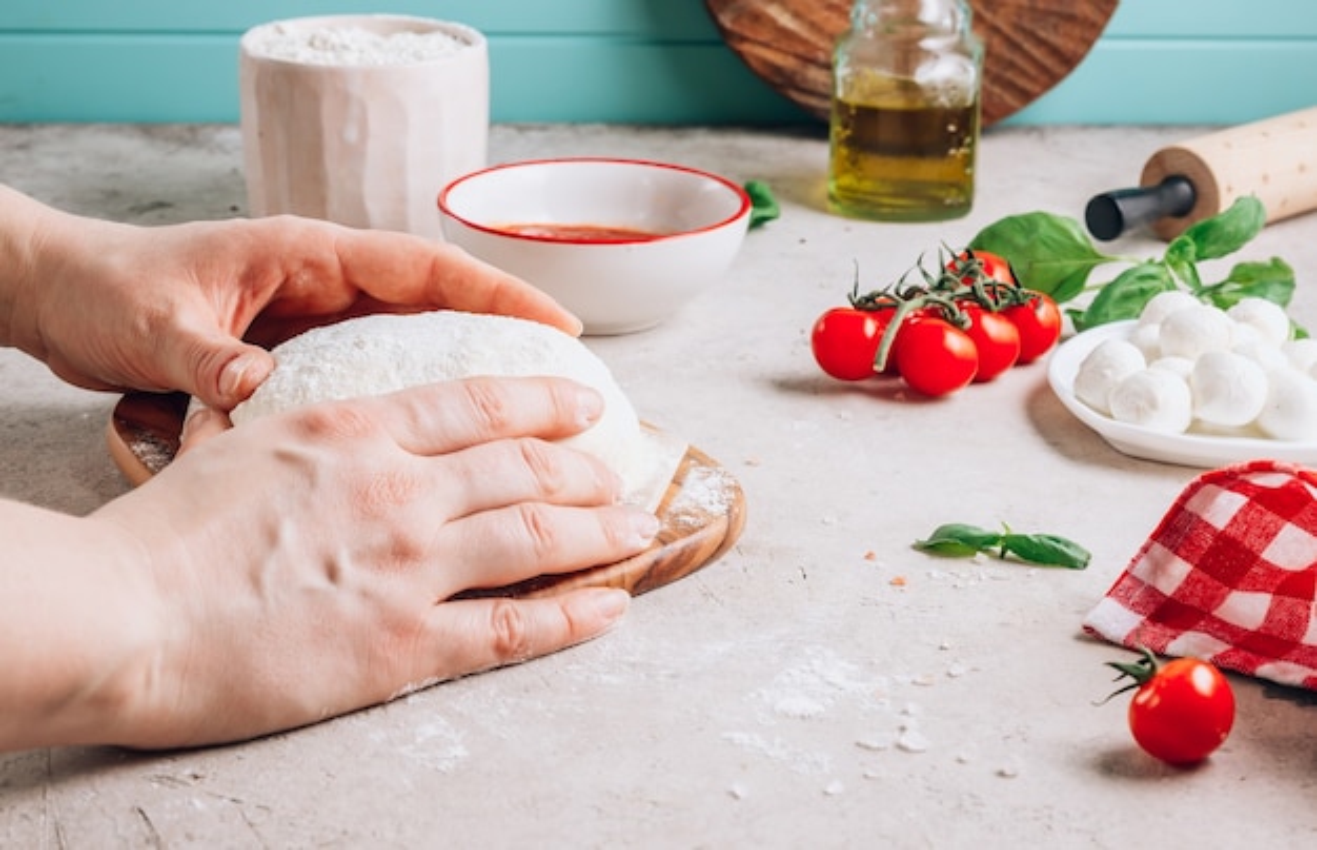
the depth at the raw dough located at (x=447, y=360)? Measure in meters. 0.95m
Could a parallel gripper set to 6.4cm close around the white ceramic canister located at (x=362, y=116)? no
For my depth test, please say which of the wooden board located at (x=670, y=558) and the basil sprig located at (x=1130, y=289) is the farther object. the basil sprig
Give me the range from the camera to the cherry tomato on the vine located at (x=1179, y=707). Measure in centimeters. 84cm
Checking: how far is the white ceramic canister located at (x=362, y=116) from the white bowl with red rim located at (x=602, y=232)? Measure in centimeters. 13cm
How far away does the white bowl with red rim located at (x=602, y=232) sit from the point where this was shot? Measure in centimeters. 118cm
